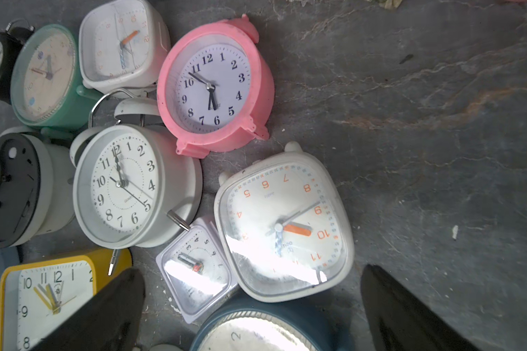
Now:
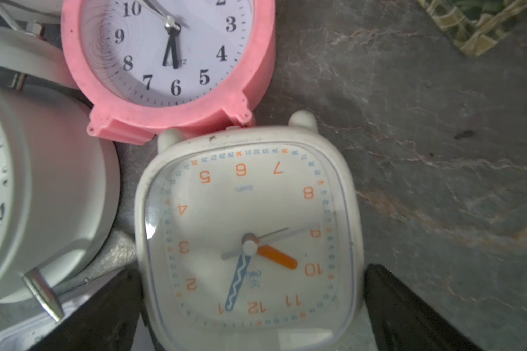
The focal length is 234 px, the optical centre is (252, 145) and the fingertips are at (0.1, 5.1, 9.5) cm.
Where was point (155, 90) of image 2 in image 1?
[206, 124]
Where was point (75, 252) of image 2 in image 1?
[187, 205]
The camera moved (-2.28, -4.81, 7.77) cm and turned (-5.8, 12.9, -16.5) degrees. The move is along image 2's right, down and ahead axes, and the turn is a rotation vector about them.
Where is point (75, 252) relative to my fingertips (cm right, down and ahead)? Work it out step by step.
In image 1: (187, 205)
Lens distortion: small
Without the rotation = (187, 205) rotated by (5.8, -12.9, 16.5) degrees = (115, 155)
Parallax in y = 155 - 252 = -97 px
Pixels from centre = 155 - 145 = 10 px
Depth = (focal length * move down - pixels from centre * move ahead) / parallax = (234 * (-4.81) - 10 * 7.77) / (-97) = (-1125.54 - 77.7) / (-97) = -1203.24 / (-97) = 12.4 cm
Right of the camera: about -9.4 cm
Down from the camera: about 5.4 cm
Offset = (right, down, depth) - fingertips = (-9.4, 5.4, 12.4) - (0.1, 5.1, 9.5) = (-9.5, 0.3, 2.9) cm
Between the fingers? no
